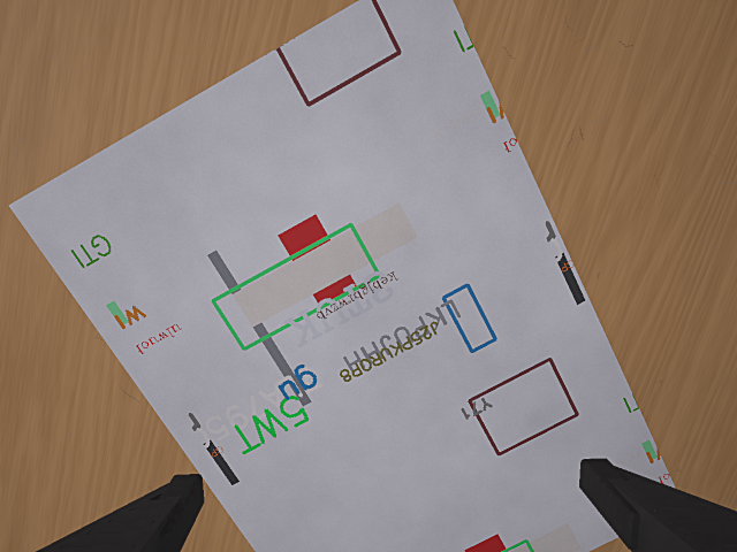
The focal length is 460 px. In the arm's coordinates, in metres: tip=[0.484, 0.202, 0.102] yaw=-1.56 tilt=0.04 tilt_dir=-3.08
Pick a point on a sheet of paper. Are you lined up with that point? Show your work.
Sheet of paper: at (352, 299)
Going straight down, the gripper lands at: (374, 350)
Offset right in the picture ≈ -0.010 m
Offset up in the picture ≈ 0.025 m
Picture right, in the arm's axes = (cos(yaw), sin(yaw)) = (cos(-1.56), sin(-1.56)) = (0.011, -1.000)
Picture up, in the arm's axes = (-sin(yaw), cos(yaw)) = (1.000, 0.011)
Move = offset right × picture right + offset up × picture up = -0.010 × (0.011, -1.000) + 0.025 × (1.000, 0.011) = (0.025, 0.010) m
Target = tip + move = (0.484, 0.202) + (0.025, 0.010) = (0.509, 0.212) m
Distance to move = √(0.025² + 0.010²) = 0.027 m
Lined up (within 0.02 m)? 0.027 ≥ 0.02, so no
